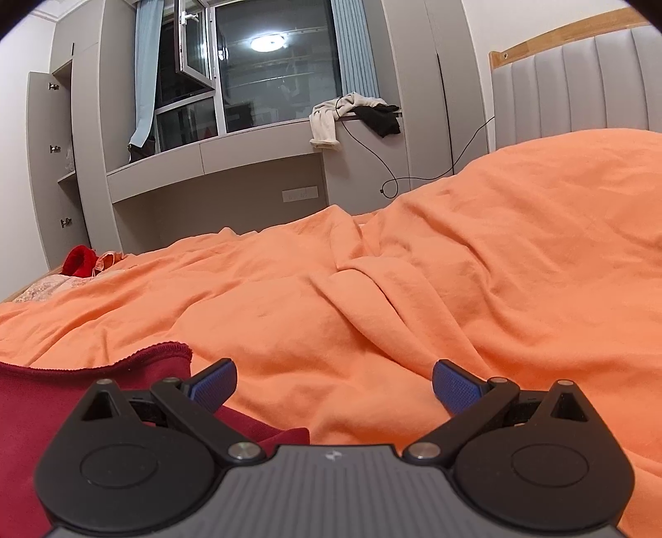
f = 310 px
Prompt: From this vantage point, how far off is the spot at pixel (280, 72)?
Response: 2.055 m

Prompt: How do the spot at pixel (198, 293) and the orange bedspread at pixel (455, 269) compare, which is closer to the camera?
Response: the orange bedspread at pixel (455, 269)

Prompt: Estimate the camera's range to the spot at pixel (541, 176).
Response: 0.276 m

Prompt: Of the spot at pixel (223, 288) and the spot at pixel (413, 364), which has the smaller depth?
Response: the spot at pixel (413, 364)

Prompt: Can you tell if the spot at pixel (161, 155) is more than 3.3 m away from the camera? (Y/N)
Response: N

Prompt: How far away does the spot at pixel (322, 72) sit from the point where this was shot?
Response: 2.100 m

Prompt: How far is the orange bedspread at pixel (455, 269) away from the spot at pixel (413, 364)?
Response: 0.102 m

